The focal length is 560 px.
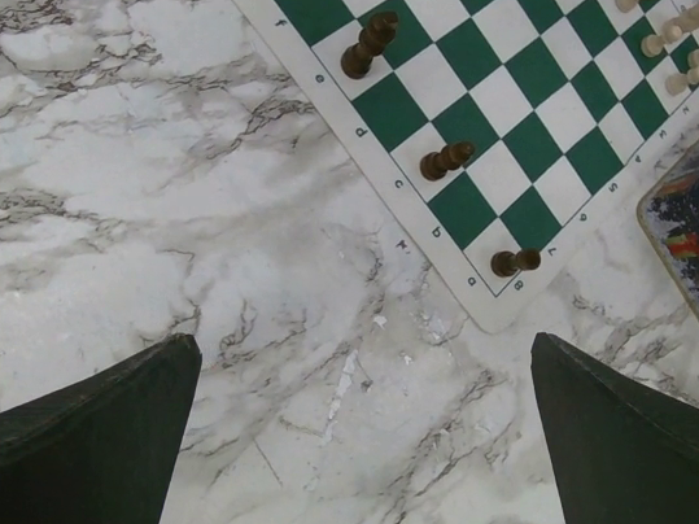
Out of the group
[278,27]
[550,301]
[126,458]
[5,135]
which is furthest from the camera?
[550,301]

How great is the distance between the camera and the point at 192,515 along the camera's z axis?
277 mm

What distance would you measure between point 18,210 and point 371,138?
0.183 meters

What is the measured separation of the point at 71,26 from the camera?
28.4 cm

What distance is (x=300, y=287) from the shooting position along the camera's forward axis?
0.308m

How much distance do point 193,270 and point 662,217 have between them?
317 millimetres

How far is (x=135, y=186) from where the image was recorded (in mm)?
286

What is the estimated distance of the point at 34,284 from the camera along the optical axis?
0.266m

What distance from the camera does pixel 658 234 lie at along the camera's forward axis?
395mm

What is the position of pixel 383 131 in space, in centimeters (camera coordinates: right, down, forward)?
(2.0, -7.7, 33.5)

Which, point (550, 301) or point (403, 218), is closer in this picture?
point (403, 218)

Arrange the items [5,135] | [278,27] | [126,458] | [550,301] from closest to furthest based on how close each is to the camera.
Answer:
1. [126,458]
2. [5,135]
3. [278,27]
4. [550,301]

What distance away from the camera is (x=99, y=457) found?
0.328 ft

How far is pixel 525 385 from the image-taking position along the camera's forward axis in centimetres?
35.1

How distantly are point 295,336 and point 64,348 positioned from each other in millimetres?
109

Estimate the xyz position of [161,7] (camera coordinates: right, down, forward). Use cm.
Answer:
(-9.7, -13.2, 30.0)

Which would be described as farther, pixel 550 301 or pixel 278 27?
pixel 550 301

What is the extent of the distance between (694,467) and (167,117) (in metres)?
0.283

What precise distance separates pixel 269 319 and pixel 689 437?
0.796 ft

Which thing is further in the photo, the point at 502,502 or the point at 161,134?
the point at 502,502

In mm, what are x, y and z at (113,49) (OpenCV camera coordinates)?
(-117, -105, 289)

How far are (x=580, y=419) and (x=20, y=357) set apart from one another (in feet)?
0.808

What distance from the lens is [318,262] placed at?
0.313 meters
